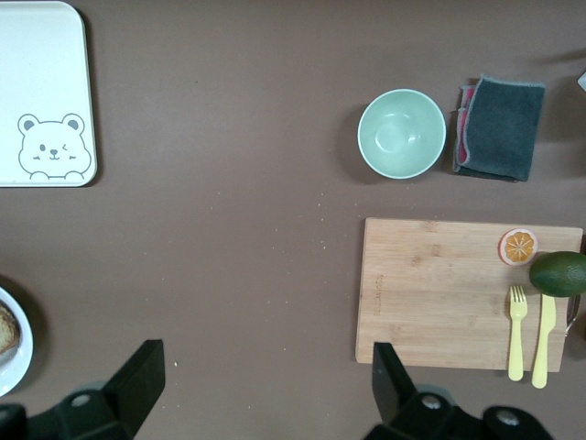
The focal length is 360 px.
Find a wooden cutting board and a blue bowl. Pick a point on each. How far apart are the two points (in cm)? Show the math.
Wooden cutting board: pixel (434, 288), depth ≈ 55.6 cm
Blue bowl: pixel (401, 127), depth ≈ 51.9 cm
Gap across the image ≈ 25.0 cm
Depth gap = 55.6 - 51.9 = 3.7 cm
Straight-line distance = √(gap across the image² + depth gap²) = √(25.0² + 3.7²) = 25.3 cm
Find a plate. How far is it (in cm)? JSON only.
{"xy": [15, 361], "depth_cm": 58.7}
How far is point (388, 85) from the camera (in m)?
0.53
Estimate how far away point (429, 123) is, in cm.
49.4
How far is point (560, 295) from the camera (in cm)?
50.3
